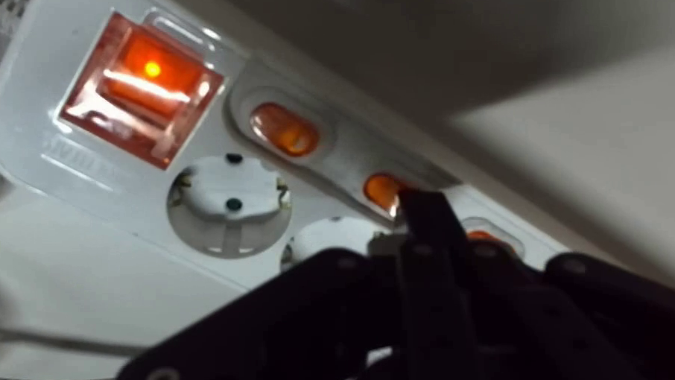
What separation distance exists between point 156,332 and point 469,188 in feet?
0.517

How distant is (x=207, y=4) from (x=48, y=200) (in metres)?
0.112

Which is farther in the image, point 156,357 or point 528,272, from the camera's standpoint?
point 528,272

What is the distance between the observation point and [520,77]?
199mm

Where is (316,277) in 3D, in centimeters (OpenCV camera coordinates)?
(-0.5, 1.8, 11.5)

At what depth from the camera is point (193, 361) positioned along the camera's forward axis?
9.0cm

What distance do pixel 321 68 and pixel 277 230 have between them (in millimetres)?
53

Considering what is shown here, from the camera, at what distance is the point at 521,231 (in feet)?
0.592

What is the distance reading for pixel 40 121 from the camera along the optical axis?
150 mm

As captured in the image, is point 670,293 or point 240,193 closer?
point 670,293

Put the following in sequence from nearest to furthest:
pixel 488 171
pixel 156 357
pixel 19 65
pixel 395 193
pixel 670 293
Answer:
pixel 156 357, pixel 670 293, pixel 19 65, pixel 395 193, pixel 488 171

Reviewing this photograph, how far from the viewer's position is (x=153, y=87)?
0.147 m

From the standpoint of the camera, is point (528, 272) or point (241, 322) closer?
point (241, 322)

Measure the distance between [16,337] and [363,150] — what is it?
185mm

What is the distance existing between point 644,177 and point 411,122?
102 millimetres

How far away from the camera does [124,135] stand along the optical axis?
0.154 metres

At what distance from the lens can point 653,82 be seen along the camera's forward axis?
0.674 ft

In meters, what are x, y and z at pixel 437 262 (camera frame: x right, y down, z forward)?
(0.022, 0.016, 0.123)

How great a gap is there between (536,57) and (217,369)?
6.28 inches

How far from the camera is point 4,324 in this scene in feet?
0.775

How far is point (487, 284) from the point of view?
11.5 cm

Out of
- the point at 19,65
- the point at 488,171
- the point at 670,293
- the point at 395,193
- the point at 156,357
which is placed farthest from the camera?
the point at 488,171

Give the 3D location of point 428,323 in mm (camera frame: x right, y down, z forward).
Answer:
(15, 23, 95)
